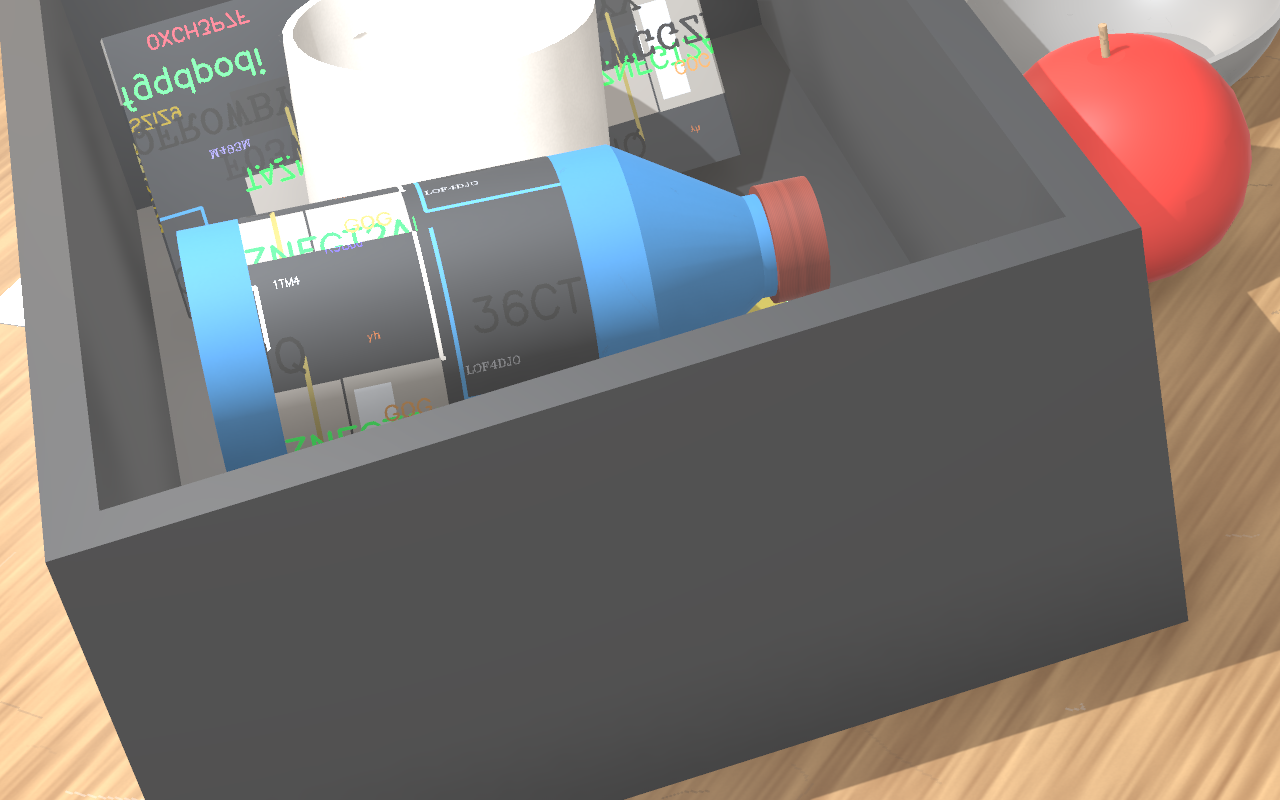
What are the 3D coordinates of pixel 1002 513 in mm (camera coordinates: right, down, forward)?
(88, 28, 680)

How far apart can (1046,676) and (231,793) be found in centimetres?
20.5

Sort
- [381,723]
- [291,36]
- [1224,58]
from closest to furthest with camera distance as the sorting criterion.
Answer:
[381,723] < [291,36] < [1224,58]

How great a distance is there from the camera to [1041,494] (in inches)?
26.76

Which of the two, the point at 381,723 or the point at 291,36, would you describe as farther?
the point at 291,36

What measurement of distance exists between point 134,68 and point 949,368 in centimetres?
34.0

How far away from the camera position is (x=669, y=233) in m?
0.672

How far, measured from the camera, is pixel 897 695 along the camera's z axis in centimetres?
70.4

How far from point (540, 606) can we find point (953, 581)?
0.104 meters

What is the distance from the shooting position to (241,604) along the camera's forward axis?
0.644 meters

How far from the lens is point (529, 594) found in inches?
26.02

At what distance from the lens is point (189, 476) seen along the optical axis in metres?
0.851

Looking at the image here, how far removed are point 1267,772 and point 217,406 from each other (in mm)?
262

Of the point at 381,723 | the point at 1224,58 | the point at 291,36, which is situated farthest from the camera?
the point at 1224,58

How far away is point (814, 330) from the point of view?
0.639 metres

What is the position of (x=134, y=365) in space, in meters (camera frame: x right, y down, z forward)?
(-0.147, -0.010, 0.818)

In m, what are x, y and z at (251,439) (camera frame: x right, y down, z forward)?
(-0.092, 0.009, 0.661)

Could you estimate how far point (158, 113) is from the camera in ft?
2.905

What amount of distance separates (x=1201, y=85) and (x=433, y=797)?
30.5 centimetres

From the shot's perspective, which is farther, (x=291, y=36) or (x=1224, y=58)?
(x=1224, y=58)

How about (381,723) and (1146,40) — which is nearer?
(381,723)

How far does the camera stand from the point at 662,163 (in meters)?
0.907

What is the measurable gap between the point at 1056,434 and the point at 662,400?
0.100 metres
